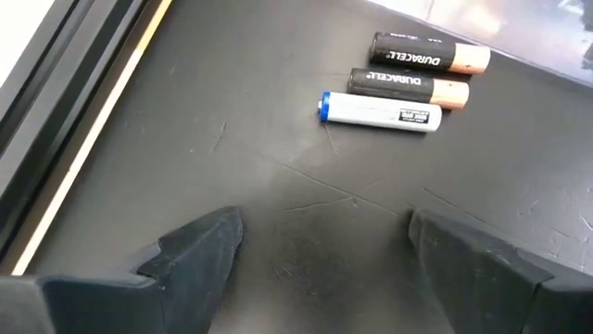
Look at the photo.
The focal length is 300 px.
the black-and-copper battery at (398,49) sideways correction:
right 2.6 centimetres
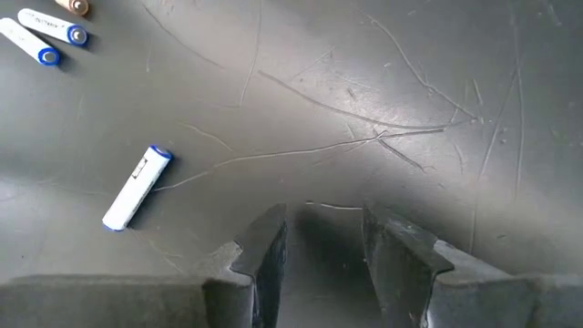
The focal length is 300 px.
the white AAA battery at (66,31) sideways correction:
left 13.1 centimetres
